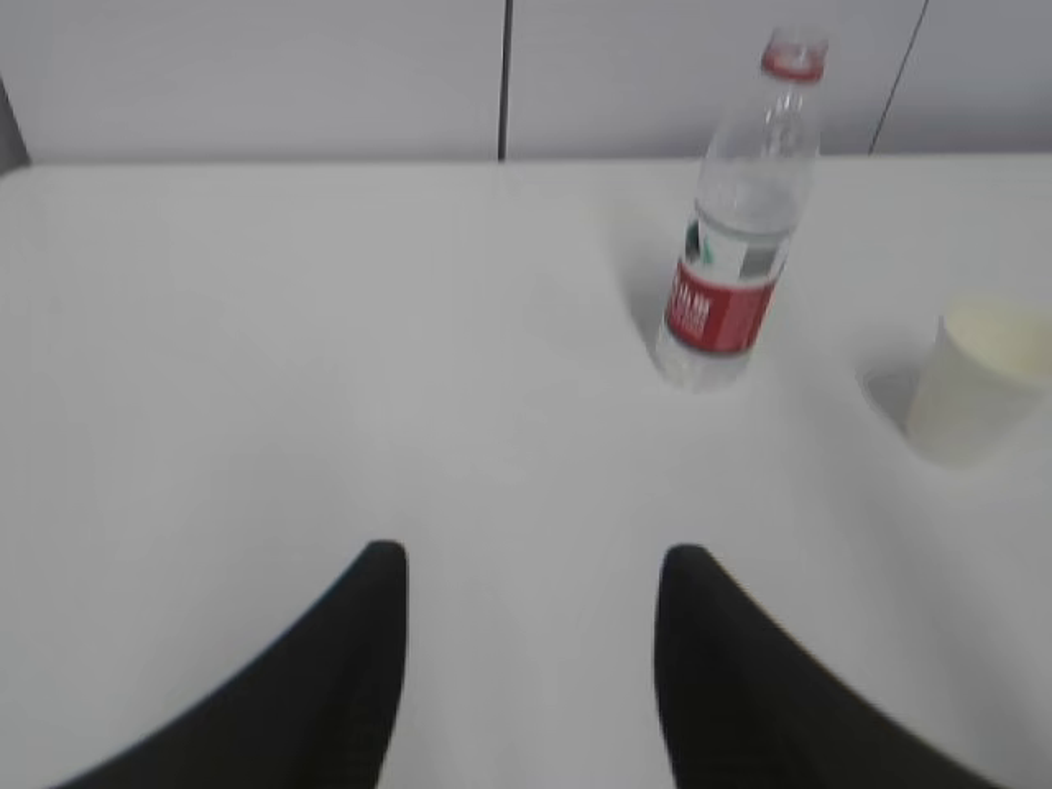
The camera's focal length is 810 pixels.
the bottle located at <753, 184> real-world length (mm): 219
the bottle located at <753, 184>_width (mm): 58
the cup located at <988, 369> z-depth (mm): 443
